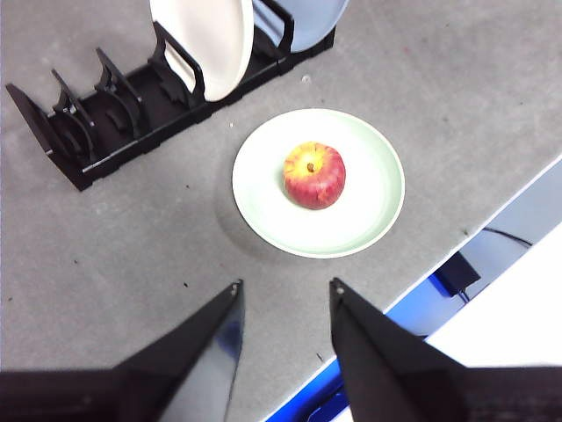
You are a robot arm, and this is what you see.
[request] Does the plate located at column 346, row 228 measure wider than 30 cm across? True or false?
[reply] False.
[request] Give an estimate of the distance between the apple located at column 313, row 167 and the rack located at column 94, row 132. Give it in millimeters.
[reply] 242 mm.
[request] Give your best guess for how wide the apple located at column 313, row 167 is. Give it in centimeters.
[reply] 6.8 cm.
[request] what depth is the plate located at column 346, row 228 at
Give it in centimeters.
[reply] 45.6 cm.
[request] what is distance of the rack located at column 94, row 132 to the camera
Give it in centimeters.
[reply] 43.9 cm.
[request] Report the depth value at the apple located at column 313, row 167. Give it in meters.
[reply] 0.422 m.
